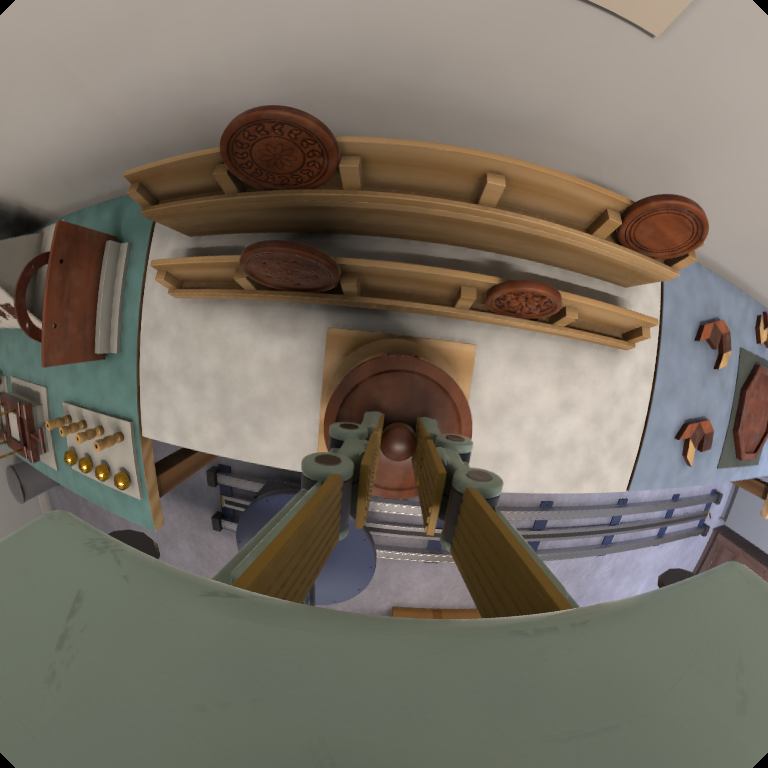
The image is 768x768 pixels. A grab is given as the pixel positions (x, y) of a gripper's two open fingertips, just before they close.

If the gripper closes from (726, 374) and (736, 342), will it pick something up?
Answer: No

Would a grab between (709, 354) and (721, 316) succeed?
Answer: Yes

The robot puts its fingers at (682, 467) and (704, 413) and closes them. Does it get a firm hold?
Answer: Yes

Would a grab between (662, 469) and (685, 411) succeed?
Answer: No

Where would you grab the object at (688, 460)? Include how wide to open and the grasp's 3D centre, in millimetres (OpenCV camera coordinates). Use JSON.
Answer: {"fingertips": [[683, 469], [702, 412]], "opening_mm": 90, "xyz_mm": [463, 86, 315]}

